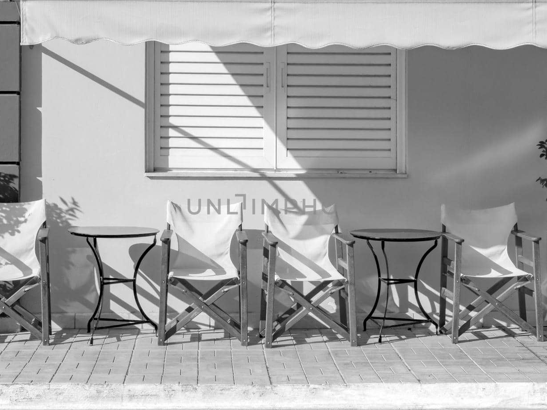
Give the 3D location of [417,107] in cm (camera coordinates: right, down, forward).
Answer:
(132, -90, 661)

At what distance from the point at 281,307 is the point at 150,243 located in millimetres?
1346

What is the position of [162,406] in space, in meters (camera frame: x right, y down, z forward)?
(-0.72, 1.31, 4.67)

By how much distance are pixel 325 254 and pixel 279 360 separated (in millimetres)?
1239

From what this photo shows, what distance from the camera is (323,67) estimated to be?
6730 millimetres

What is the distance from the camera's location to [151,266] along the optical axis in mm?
6614

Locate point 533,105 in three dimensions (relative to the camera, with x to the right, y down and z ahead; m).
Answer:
(2.39, -0.92, 6.59)

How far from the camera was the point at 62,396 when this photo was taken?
4700 millimetres

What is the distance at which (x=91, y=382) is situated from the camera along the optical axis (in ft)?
15.7

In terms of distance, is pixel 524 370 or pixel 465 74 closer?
pixel 524 370

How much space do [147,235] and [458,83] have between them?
10.3ft

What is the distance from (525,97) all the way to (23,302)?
195 inches

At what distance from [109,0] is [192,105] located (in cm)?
195

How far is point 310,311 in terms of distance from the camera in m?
5.86

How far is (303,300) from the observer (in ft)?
19.1

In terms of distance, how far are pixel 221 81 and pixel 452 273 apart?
8.95 ft

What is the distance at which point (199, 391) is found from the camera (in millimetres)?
4734

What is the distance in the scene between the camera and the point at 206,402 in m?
4.71

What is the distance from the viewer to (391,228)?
6.55m

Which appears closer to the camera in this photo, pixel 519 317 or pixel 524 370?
pixel 524 370

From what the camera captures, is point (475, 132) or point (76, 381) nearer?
point (76, 381)
